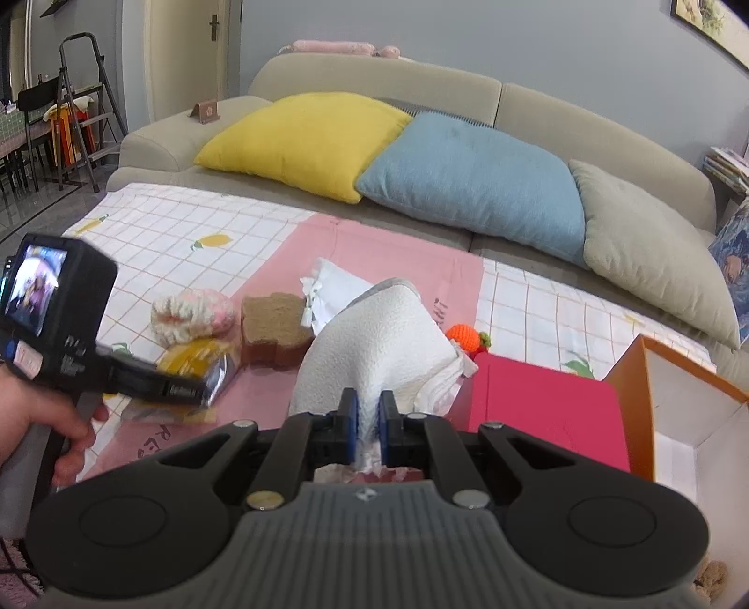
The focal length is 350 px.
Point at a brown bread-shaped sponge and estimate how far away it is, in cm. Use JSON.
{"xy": [274, 328], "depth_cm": 32.2}
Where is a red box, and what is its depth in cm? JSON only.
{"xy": [547, 407], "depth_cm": 19.4}
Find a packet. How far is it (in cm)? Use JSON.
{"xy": [201, 363], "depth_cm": 28.6}
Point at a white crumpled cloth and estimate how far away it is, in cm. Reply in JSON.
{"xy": [337, 290], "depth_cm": 29.3}
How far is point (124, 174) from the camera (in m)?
0.762
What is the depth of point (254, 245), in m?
0.497
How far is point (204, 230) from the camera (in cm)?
51.7
